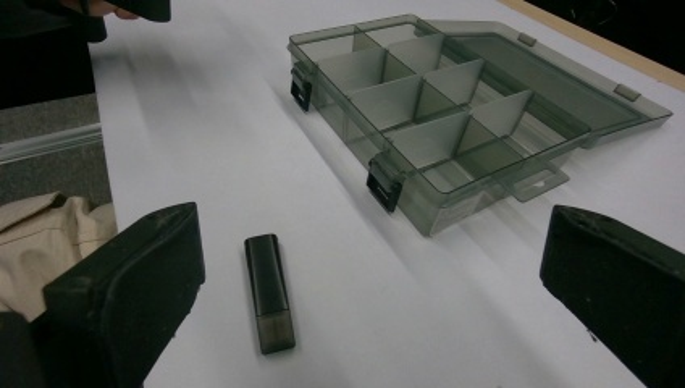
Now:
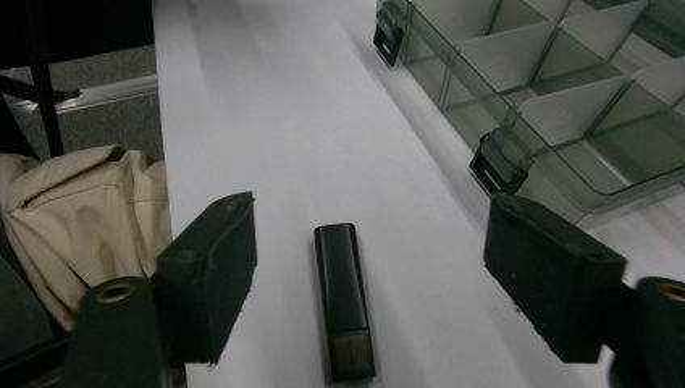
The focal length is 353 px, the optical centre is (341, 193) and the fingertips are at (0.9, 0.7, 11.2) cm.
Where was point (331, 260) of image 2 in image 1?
[258, 262]
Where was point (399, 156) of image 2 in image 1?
[313, 180]
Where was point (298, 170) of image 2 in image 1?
[230, 197]
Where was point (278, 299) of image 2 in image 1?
[218, 299]
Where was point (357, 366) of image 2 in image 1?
[281, 338]
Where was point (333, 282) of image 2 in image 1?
[260, 278]
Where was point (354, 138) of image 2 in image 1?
[276, 169]
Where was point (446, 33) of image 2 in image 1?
[344, 84]
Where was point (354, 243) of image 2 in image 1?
[276, 249]
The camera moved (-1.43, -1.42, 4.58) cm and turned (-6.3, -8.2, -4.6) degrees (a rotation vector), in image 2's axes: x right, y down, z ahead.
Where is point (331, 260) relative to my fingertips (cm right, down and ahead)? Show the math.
In image 1: (258, 262)
Lens distortion: small
With the camera's turn undone = (258, 262) rotated by (6.3, 8.2, 4.6) degrees = (307, 217)
Shift in y = 217 - 260 = -43 px
Pixels from centre = 217 - 193 = 24 px
Depth = (focal length * move down - pixels from centre * move ahead) / shift = (353 * (-1.42) - 24 * 4.58) / (-43) = (-501.26 - 109.92) / (-43) = -611.18 / (-43) = 14.2 cm
Right of the camera = (x - centre x) * depth / focal length = (331 - 341) * 14.2 / 353 = -0.4 cm
Down from the camera = (y - centre y) * depth / focal length = (260 - 193) * 14.2 / 353 = 2.7 cm
Offset = (right, down, depth) - fingertips = (-0.4, 2.7, 14.2) - (0.9, 0.7, 11.2) = (-1.3, 2.0, 3.0) cm
Between the fingers? no
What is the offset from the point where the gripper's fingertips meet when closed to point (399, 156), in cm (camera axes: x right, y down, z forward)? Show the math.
In image 1: (313, 180)
Lens distortion: small
With the camera's turn undone = (313, 180) rotated by (6.3, 8.2, 4.6) degrees = (366, 141)
Shift in x = 366 - 399 = -33 px
Pixels from centre = 366 - 341 = 25 px
Depth = (focal length * move right - pixels from centre * move ahead) / shift = (353 * (-1.43) - 25 * 4.58) / (-33) = (-504.79 - 114.5) / (-33) = -619.29 / (-33) = 18.8 cm
Right of the camera = (x - centre x) * depth / focal length = (399 - 341) * 18.8 / 353 = 3.1 cm
Down from the camera = (y - centre y) * depth / focal length = (156 - 193) * 18.8 / 353 = -2.0 cm
Offset = (right, down, depth) - fingertips = (3.1, -2.0, 18.8) - (0.9, 0.7, 11.2) = (2.2, -2.7, 7.6) cm
Between the fingers? no
